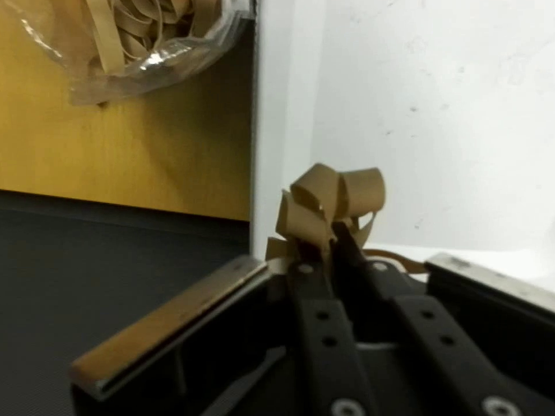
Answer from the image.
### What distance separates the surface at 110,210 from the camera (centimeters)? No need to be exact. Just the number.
53

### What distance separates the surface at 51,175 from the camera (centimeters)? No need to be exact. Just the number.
51

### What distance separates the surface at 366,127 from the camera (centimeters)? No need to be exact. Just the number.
31

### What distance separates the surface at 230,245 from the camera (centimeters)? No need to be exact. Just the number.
52

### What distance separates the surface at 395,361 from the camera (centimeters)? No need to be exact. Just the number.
9

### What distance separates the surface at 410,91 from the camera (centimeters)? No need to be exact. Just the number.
30

